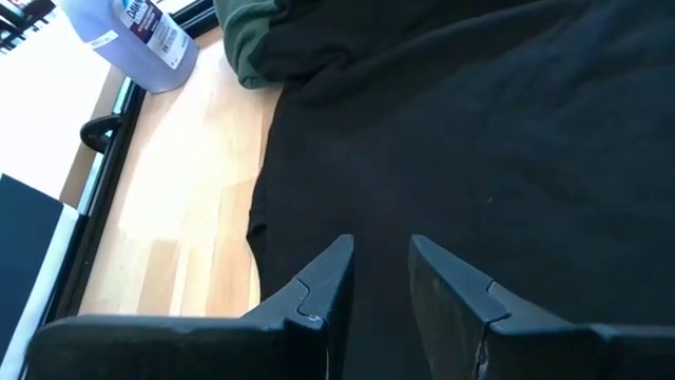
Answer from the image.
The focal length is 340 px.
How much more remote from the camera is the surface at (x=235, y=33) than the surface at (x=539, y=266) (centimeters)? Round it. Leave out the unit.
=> 17
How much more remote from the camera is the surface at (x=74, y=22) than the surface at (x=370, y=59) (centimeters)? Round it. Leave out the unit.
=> 10
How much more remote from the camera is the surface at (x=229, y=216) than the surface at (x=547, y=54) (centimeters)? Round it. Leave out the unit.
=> 8
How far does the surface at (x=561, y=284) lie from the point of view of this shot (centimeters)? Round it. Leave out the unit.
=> 19
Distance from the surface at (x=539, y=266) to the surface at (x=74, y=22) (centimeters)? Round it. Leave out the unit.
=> 56
